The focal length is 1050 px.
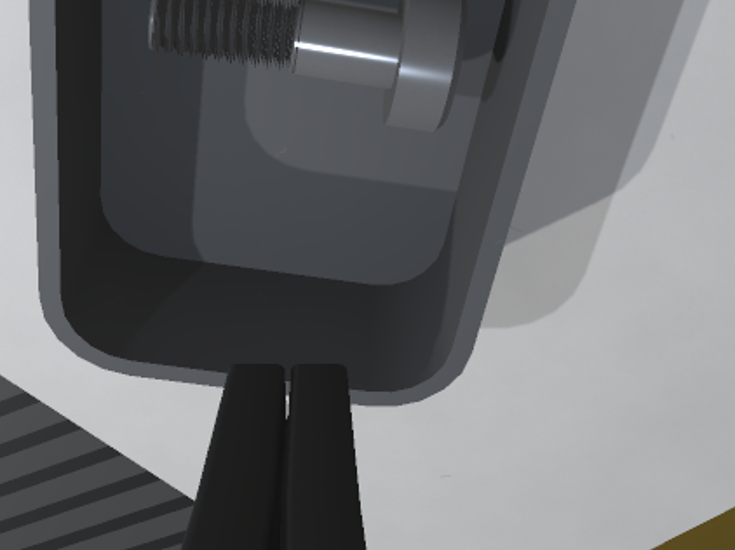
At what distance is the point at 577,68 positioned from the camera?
29.9 cm

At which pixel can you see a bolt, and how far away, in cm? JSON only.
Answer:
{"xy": [330, 40], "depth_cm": 26.2}

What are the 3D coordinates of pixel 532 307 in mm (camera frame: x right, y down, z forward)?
(55, 11, 353)

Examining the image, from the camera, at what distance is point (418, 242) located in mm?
333

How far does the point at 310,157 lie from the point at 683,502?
20.8 cm

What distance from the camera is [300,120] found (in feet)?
1.008

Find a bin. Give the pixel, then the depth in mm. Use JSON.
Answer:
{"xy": [277, 164], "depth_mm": 316}

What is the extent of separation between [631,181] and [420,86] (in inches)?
3.73

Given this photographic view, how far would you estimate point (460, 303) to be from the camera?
0.950ft

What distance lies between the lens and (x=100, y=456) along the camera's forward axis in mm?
401

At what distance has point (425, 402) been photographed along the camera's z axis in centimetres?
38.0

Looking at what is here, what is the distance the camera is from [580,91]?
0.996 ft

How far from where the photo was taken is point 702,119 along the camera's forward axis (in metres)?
0.309

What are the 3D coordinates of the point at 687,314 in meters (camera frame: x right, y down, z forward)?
(0.106, 0.013, 0.353)
